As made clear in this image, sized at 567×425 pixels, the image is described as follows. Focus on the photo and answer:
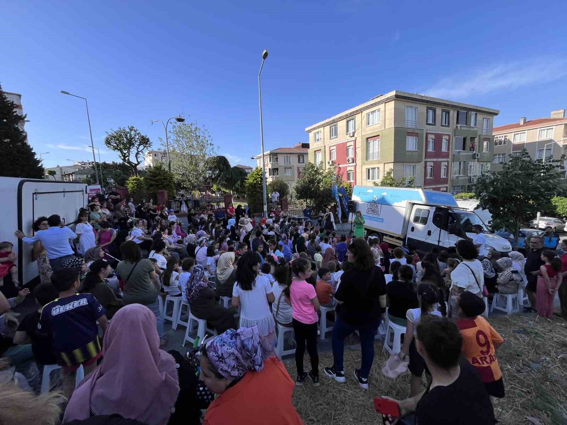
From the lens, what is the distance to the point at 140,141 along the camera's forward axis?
141 feet

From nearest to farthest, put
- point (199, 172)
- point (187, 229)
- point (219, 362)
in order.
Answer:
point (219, 362) < point (187, 229) < point (199, 172)

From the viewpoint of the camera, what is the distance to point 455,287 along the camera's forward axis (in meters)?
3.77

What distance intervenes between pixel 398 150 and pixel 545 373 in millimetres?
23032

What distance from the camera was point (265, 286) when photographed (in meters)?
3.51

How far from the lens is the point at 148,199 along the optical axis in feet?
67.0

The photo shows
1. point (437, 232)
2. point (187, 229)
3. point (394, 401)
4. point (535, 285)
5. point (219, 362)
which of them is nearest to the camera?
point (219, 362)

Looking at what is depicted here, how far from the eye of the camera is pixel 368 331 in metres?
3.12

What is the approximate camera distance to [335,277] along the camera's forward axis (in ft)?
16.6

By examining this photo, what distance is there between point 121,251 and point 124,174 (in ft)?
165

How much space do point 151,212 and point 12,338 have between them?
10092 millimetres

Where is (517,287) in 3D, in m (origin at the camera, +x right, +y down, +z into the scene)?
(4.98, 1.59, 5.27)

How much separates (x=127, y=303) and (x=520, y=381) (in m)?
5.63

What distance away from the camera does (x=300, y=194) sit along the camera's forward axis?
68.6 feet

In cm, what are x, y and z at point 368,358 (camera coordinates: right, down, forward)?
(110, 189, 320)

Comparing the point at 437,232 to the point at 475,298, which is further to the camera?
the point at 437,232

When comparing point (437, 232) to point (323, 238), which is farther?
point (437, 232)

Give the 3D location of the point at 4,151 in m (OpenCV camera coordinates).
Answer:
(-25.00, -5.48, 22.19)

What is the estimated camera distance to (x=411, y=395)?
113 inches

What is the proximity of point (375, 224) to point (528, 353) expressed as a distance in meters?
9.16

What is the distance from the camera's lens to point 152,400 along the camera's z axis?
70.9 inches

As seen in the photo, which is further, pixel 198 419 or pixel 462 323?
pixel 462 323

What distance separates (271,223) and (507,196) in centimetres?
895
